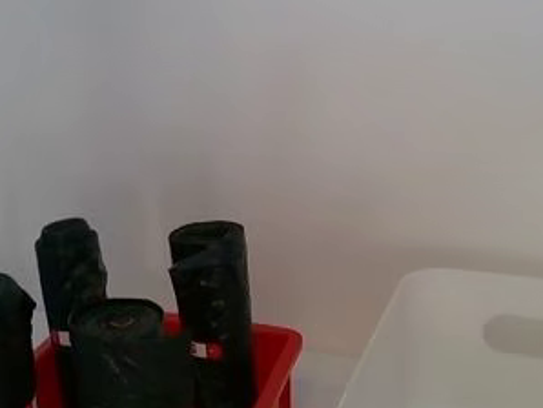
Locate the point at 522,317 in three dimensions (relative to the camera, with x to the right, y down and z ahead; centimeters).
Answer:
(17.3, 7.9, 49.0)

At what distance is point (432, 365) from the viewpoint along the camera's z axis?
0.513 meters

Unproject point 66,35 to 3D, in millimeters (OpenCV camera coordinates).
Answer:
(-166, -136, 591)

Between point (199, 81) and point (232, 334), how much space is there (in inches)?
8.58

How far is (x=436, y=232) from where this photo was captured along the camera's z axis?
556mm

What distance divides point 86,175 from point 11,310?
27.7 cm

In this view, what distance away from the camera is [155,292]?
2.158ft

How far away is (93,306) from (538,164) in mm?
331

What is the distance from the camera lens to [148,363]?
1.076ft

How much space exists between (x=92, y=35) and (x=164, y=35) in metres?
0.064

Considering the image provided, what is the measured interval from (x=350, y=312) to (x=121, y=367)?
0.311 m

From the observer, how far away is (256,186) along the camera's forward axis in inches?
23.18

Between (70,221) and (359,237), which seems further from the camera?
(359,237)

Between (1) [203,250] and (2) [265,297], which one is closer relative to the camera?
(1) [203,250]

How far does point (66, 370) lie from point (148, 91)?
0.762 ft

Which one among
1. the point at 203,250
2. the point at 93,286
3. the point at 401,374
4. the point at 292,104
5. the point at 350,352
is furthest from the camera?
the point at 350,352

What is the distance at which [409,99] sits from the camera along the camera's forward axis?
1.726ft

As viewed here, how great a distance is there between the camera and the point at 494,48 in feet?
1.625

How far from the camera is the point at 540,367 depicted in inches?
19.39

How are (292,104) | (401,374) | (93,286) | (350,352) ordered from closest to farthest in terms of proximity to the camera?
(93,286), (401,374), (292,104), (350,352)

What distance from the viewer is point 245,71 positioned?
557mm

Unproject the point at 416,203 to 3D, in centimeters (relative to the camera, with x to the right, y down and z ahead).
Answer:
(11.2, 0.0, 55.2)

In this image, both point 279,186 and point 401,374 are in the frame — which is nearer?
point 401,374
